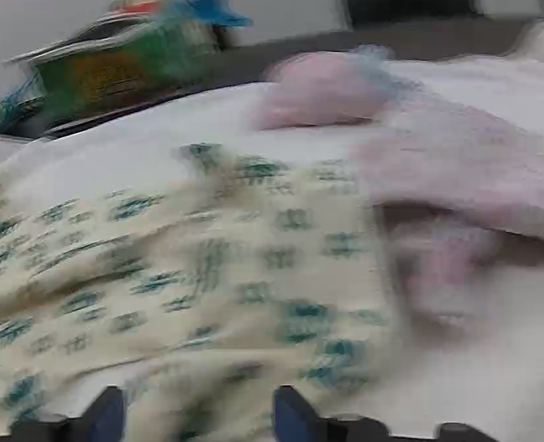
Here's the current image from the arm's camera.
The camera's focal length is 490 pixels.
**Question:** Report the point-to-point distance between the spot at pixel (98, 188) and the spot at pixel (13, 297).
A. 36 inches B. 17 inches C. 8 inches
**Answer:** C. 8 inches

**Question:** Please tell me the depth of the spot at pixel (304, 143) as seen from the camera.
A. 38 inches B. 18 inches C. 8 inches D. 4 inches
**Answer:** B. 18 inches

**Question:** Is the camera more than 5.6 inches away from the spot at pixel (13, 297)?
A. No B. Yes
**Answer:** B. Yes

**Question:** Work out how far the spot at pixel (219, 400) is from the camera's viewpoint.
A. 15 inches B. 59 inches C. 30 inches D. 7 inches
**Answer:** D. 7 inches

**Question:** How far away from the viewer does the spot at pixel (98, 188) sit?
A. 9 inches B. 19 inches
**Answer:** B. 19 inches

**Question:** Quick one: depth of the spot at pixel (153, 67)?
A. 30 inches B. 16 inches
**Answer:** A. 30 inches

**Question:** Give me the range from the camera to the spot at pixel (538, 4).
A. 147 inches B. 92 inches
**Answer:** B. 92 inches

